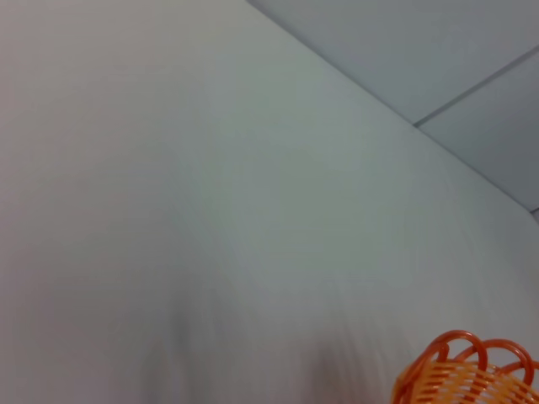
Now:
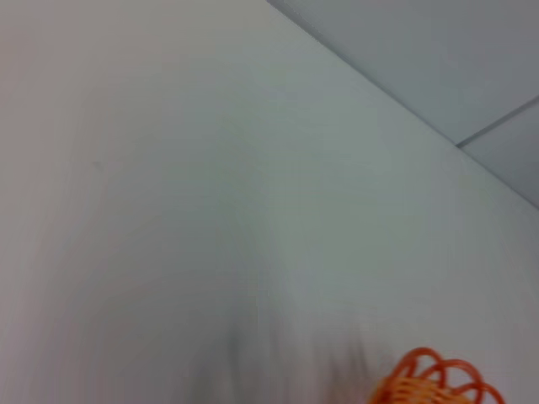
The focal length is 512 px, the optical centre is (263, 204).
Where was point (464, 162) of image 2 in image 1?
[418, 142]
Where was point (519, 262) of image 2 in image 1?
[471, 238]
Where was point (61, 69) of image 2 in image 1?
[24, 90]
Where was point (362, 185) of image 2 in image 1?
[329, 180]
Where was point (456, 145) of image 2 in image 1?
[413, 124]
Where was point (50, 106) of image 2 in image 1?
[17, 134]
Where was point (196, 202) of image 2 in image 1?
[175, 221]
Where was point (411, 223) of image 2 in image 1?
[376, 213]
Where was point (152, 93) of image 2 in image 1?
[120, 106]
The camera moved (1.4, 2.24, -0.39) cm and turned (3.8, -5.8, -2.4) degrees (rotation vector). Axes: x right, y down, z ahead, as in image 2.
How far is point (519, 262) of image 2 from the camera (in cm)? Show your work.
Same point in image 1: (471, 238)
Lens distortion: small
Without the rotation = (471, 238) rotated by (-3.8, 5.8, 2.4) degrees = (534, 285)
Disparity in y = 285 − 262 = 23 px
Pixels from centre = 285 − 204 = 81 px
Depth = (focal length × move down − pixels from centre × move ahead) ÷ disparity = (512 × 2.24 − 81 × (-0.39)) ÷ 23 = (1146.88 − (-31.59)) ÷ 23 = 1178.47 ÷ 23 = 51.2 cm
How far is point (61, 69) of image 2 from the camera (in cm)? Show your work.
Same point in image 1: (24, 90)
Lens distortion: small
Without the rotation = (24, 90) rotated by (-3.8, 5.8, 2.4) degrees = (91, 121)
Disparity in y = 121 − 69 = 52 px
Pixels from centre = 121 − 204 = -83 px
Depth = (focal length × move down − pixels from centre × move ahead) ÷ disparity = (512 × 2.24 − (-83) × (-0.39)) ÷ 52 = (1146.88 − 32.37) ÷ 52 = 1114.51 ÷ 52 = 21.4 cm
